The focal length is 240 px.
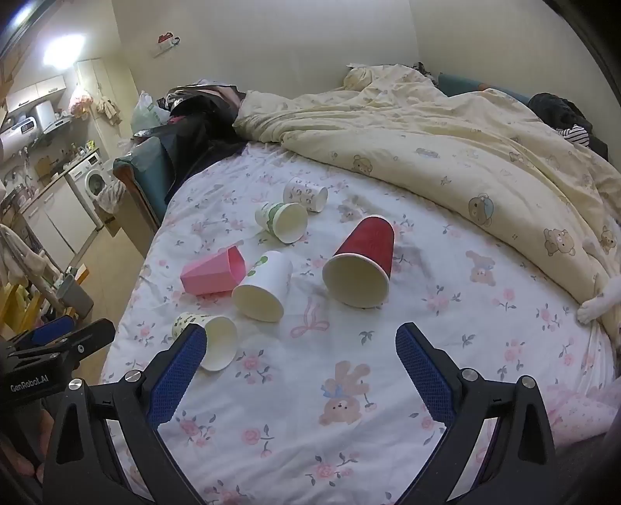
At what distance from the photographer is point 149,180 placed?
53.4 centimetres

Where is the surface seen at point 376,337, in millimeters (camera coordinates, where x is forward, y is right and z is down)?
(267, 91, 95)

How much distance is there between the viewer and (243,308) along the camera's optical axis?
1.015ft

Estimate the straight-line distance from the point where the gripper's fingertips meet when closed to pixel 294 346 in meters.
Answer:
0.17

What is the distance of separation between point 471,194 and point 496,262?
0.12 metres

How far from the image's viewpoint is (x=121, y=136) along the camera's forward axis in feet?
7.11

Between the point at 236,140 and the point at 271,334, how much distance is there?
989 mm

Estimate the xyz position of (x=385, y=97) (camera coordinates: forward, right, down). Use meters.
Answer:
(0.885, 0.396, -0.752)

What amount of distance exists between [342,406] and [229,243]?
1.166ft

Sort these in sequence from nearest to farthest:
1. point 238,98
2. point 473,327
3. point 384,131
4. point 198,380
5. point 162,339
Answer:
point 473,327 → point 198,380 → point 162,339 → point 384,131 → point 238,98

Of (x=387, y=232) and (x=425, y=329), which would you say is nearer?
(x=425, y=329)

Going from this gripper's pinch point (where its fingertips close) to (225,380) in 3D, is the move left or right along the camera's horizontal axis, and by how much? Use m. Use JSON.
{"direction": "left", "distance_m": 0.094}

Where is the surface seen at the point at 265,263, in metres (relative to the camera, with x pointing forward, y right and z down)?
(0.315, -0.047, 0.007)

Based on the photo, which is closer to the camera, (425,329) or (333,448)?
(333,448)

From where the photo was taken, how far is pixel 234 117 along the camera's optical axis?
1022 mm

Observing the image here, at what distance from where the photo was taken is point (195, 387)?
0.25 metres

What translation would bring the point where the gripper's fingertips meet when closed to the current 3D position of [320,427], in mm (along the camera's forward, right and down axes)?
(70, 19, 135)

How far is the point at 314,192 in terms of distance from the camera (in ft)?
1.46

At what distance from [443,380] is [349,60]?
173.6cm

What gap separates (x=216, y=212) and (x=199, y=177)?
246mm

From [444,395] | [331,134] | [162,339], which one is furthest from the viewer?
[331,134]

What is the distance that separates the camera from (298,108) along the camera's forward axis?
3.496 feet

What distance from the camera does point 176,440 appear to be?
0.633ft

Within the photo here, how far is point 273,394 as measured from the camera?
0.787ft

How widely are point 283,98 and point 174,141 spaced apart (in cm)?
72.0

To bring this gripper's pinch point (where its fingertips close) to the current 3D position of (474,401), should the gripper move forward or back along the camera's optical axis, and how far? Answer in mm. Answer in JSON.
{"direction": "back", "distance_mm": 81}

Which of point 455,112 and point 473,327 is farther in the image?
point 455,112
